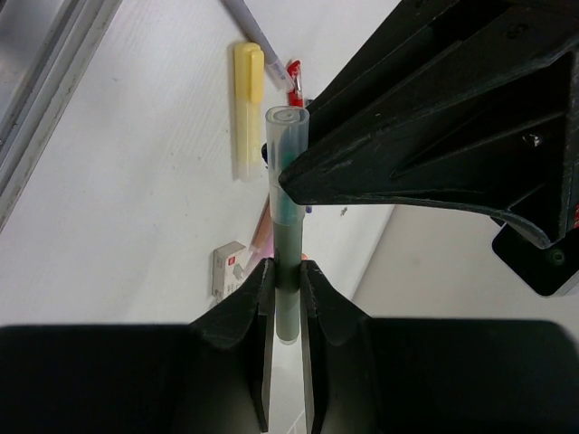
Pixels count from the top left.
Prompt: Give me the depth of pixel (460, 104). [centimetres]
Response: About 10.0 cm from the camera.

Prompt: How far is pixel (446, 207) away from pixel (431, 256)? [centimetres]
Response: Around 67.8 cm.

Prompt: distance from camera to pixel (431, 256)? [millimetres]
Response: About 747 mm.

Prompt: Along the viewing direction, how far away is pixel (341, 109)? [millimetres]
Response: About 111 mm.

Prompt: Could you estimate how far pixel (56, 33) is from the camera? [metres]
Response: Its depth is about 0.190 m.

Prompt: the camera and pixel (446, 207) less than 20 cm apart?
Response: yes

